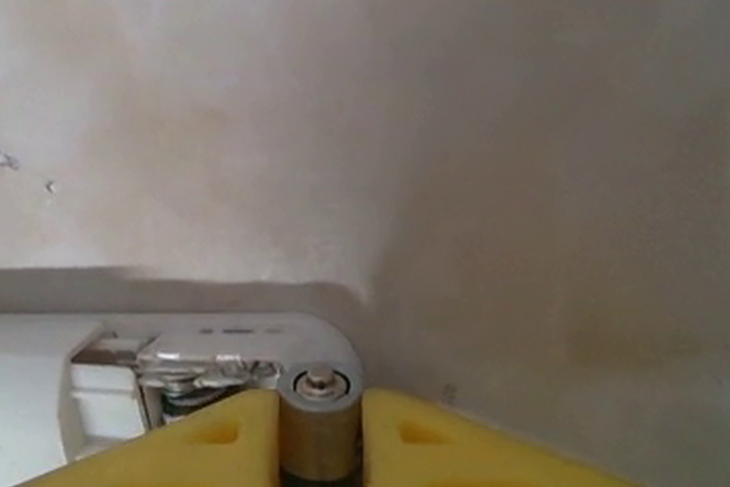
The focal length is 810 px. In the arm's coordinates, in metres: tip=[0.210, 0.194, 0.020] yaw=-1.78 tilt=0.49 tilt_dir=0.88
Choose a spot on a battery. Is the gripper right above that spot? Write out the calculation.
Battery: at (319, 394)
Spot straight below the gripper: (321, 431)
Offset right in the picture ≈ 0.002 m
Offset up in the picture ≈ 0.006 m
Picture right, in the arm's axes = (cos(yaw), sin(yaw)) = (cos(-1.78), sin(-1.78)) = (-0.208, -0.978)
Picture up, in the arm's axes = (-sin(yaw), cos(yaw)) = (0.978, -0.208)
Move = offset right × picture right + offset up × picture up = 0.002 × (-0.208, -0.978) + 0.006 × (0.978, -0.208) = (0.005, -0.003) m
Goal = tip + move = (0.210, 0.194) + (0.005, -0.003) = (0.215, 0.191) m
Distance to move = √(0.005² + (-0.003)²) = 0.006 m
Lined up (within 0.02 m)? 0.006 < 0.02, so yes
